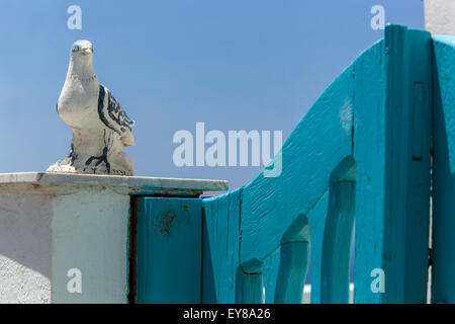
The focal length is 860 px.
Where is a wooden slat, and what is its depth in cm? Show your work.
Location: (394, 167)
Endpoints: (388, 301), (396, 25)
Span in the image = √((396 − 388)² + (301 − 25)²) = 276 px
Actual span ≈ 52.0 cm
Depth = focal length × actual span / span in the image = 860 × 52.0 / 276 = 162.0 cm
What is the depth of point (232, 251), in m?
2.123
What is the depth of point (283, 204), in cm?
193.1
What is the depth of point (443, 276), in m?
1.599
